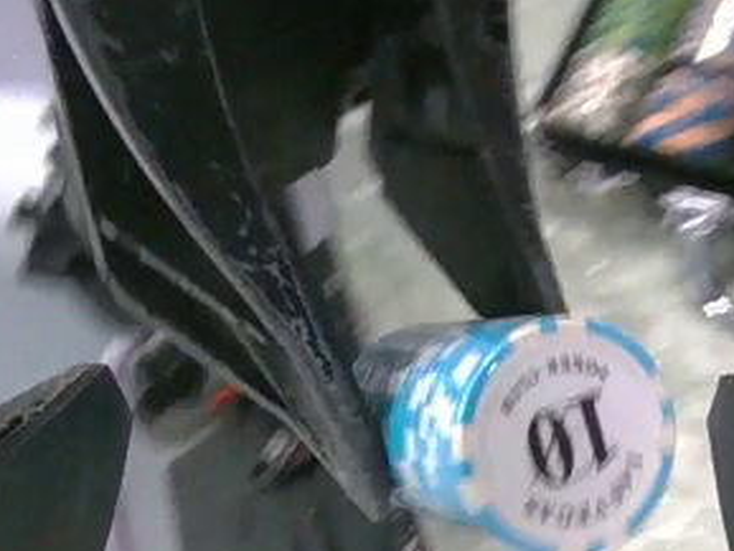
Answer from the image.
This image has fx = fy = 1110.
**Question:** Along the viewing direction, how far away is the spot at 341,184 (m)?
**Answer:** Somewhere near 0.591 m.

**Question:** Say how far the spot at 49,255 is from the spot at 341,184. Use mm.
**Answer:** ~180 mm

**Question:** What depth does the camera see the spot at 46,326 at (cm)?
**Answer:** It's about 69.5 cm away.

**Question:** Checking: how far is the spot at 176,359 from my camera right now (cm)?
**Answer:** Around 60.6 cm.

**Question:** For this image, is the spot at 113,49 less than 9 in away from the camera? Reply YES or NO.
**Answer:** YES

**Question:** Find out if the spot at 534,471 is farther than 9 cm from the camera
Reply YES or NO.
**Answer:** YES

